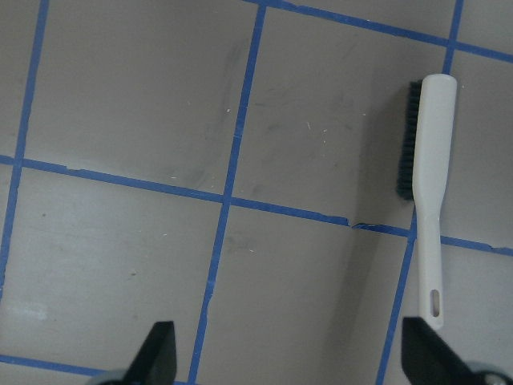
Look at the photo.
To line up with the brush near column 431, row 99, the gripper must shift right.
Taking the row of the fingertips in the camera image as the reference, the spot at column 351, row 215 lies above it.
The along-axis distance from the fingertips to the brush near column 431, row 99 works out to 261 mm.
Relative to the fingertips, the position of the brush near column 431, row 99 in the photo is higher.
